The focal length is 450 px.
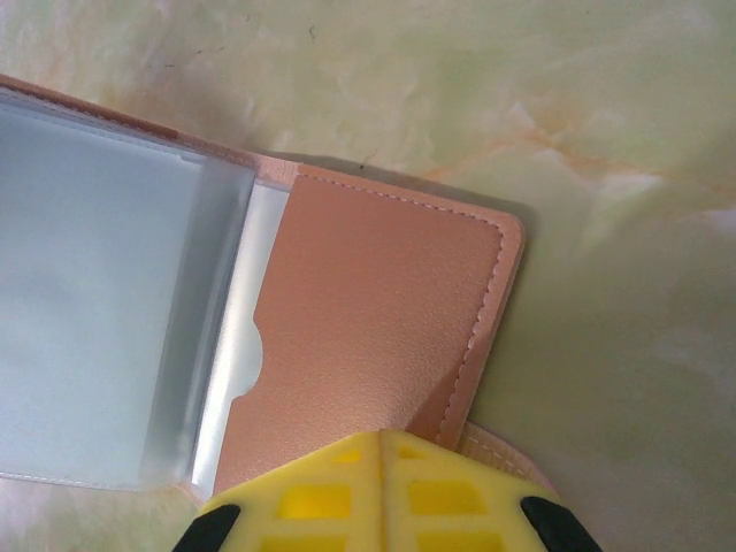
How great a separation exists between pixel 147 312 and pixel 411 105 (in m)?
0.083

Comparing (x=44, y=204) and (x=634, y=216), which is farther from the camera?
(x=44, y=204)

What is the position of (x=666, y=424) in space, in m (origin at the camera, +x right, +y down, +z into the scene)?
(0.048, 0.024, 0.072)

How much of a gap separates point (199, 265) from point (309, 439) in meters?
0.052

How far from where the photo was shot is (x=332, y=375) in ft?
0.340

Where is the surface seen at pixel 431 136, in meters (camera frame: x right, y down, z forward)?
(0.013, -0.031, 0.098)

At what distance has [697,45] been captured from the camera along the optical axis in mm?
72

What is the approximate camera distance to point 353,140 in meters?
0.110

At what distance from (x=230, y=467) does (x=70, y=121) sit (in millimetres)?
95

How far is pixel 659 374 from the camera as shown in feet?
0.238

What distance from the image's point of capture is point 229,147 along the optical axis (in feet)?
0.441

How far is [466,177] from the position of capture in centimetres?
9.3

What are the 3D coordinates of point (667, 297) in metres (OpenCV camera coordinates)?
(0.048, 0.003, 0.073)

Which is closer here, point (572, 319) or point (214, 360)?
point (572, 319)

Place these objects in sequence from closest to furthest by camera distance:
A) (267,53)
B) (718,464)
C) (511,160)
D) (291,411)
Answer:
(718,464) < (511,160) < (291,411) < (267,53)

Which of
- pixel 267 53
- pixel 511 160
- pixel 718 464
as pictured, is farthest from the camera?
pixel 267 53

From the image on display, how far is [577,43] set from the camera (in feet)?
0.270

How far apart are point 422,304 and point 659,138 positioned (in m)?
0.051

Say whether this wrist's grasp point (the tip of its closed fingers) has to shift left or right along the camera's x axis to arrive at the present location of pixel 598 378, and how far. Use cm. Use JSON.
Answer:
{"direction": "right", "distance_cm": 3.8}

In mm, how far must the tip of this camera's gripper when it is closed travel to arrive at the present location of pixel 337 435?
13

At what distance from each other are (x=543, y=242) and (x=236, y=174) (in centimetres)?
7.7

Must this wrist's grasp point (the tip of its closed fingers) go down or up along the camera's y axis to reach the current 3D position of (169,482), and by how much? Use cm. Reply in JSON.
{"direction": "down", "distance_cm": 2.3}

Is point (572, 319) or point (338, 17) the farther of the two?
point (338, 17)

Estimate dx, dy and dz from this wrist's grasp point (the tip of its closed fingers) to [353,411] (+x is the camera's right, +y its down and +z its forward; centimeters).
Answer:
(-0.6, -0.6, 0.8)

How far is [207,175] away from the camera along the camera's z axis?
0.112 meters

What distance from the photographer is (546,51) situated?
8.5 centimetres

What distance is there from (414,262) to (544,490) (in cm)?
4.8
